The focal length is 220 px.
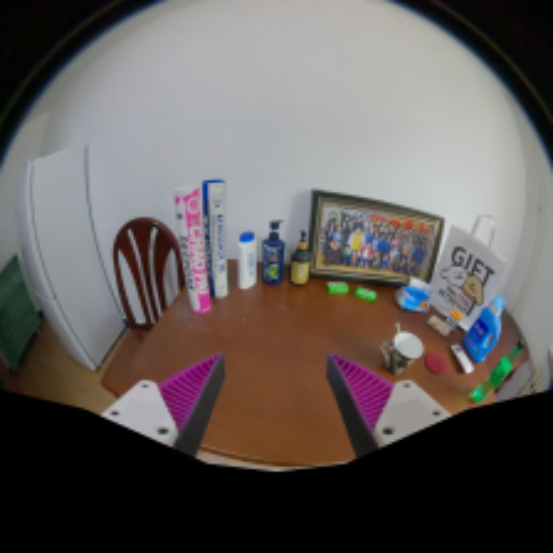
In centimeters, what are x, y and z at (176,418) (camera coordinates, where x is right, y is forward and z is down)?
(-4.5, 7.3, 6.4)

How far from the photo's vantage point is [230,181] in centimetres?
80.9

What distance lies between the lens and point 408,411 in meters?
0.068

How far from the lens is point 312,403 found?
16.96 inches

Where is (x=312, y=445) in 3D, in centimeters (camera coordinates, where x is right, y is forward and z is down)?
(7.3, 33.7, 35.2)

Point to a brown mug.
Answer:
[403, 349]

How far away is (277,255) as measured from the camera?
0.767 metres

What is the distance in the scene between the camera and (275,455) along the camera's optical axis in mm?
316

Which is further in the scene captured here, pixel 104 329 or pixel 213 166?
pixel 104 329

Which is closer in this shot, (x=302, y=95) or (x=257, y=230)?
(x=302, y=95)

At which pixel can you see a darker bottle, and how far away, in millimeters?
(272, 255), 767 millimeters

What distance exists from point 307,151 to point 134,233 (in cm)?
81.3

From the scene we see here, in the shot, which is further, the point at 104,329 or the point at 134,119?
the point at 104,329

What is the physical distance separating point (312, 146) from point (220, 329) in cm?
72.2

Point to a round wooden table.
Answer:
[272,346]

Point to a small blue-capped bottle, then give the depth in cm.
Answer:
(245,257), 74.3 cm

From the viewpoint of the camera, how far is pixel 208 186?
1.803ft

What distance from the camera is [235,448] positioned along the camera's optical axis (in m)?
0.324

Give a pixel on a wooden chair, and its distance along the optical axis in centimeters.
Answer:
[146,265], 88.3 centimeters

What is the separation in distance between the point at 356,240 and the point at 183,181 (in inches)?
30.58

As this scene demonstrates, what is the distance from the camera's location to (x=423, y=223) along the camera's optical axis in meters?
0.769

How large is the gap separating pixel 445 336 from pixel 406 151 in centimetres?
74.6
